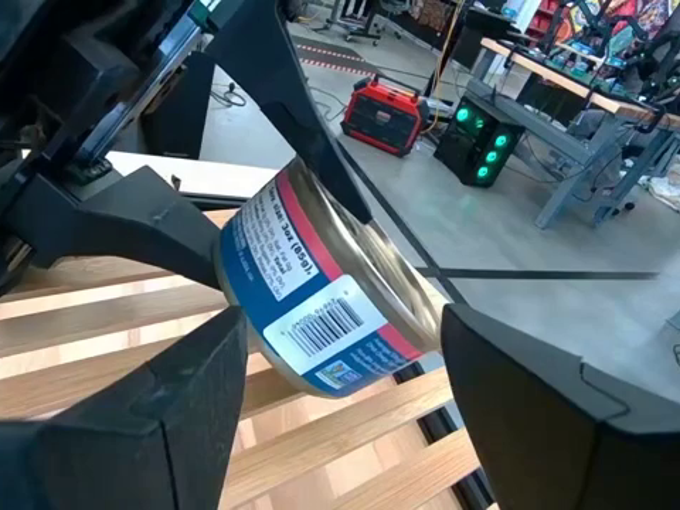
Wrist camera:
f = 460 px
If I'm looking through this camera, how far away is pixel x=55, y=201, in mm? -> 132
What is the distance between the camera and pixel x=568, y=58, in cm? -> 328.9
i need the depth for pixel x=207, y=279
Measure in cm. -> 16.1
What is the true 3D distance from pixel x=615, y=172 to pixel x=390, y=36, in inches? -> 115.5
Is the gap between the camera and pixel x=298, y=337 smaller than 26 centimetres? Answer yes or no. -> Yes.
